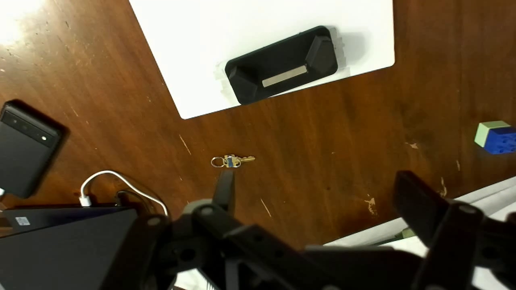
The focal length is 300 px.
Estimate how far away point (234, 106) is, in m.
0.417
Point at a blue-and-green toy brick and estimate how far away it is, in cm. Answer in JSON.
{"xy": [495, 138], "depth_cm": 41.4}
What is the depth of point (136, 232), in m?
0.101
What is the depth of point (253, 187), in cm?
49.6
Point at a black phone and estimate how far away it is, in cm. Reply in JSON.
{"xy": [31, 132], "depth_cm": 42.5}
